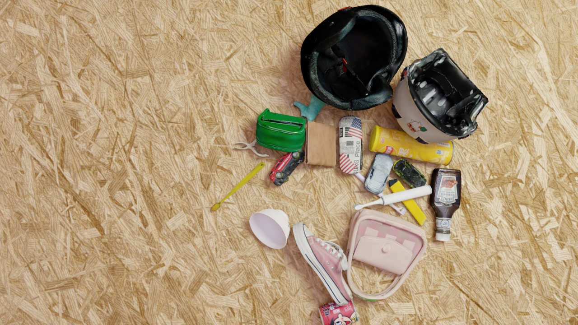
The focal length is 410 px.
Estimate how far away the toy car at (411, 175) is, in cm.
113.0
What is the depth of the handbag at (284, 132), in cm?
109.5
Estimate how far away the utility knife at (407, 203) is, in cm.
113.4
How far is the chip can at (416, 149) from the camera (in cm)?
111.4
